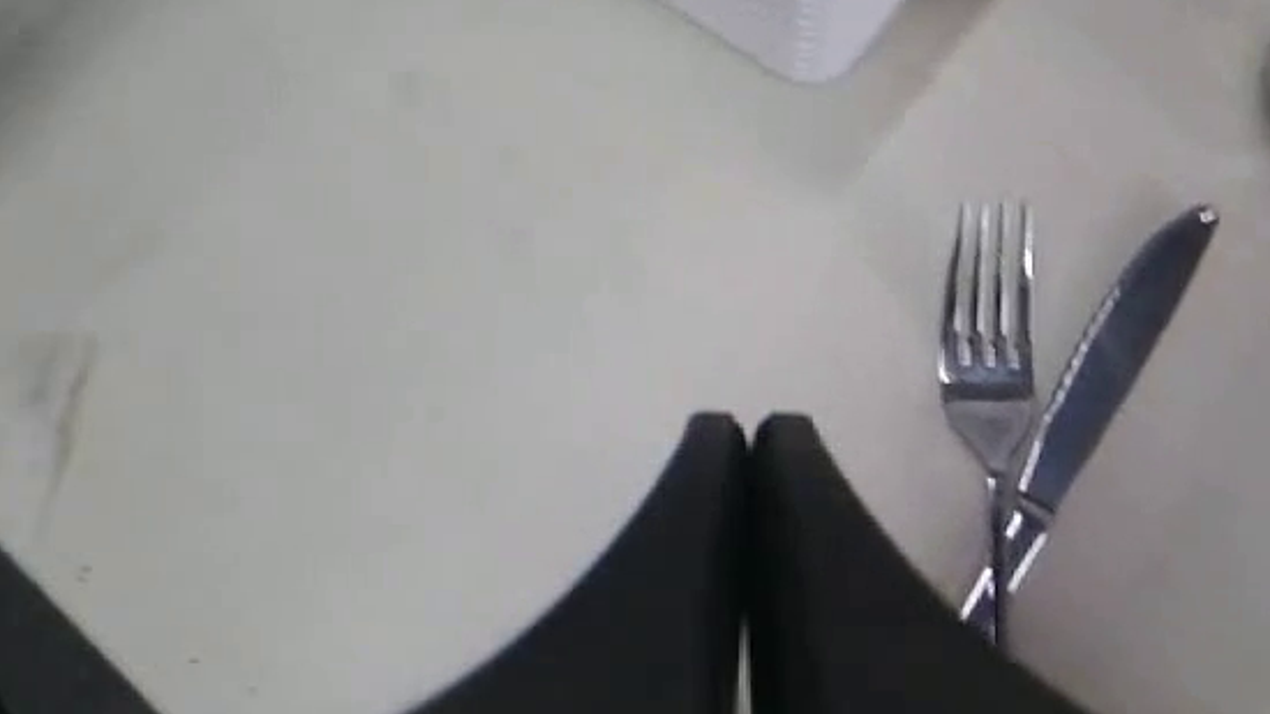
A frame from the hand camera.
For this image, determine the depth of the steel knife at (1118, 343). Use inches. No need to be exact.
13
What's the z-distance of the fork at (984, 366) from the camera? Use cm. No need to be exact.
32
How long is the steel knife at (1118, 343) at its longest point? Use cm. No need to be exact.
11
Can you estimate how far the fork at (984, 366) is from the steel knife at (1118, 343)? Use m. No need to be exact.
0.04
